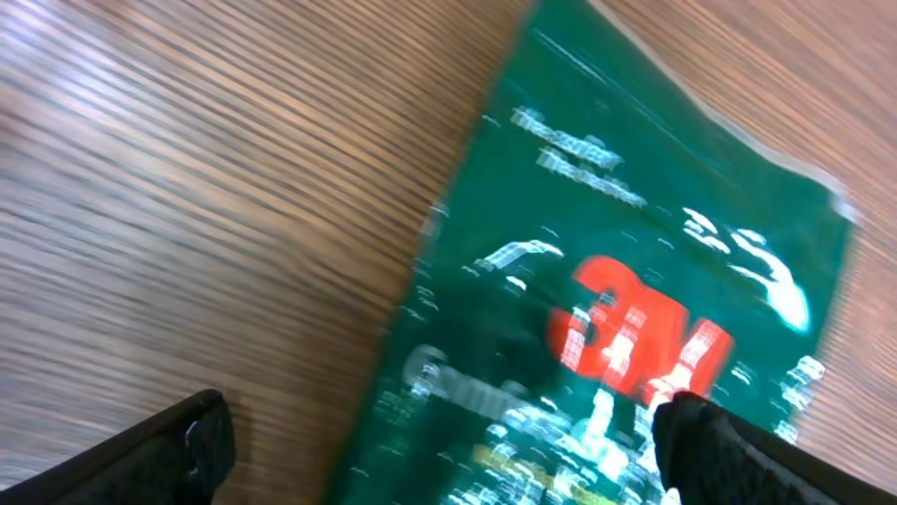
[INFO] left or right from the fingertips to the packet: right
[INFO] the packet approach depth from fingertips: 3.6 centimetres
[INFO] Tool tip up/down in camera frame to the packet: up
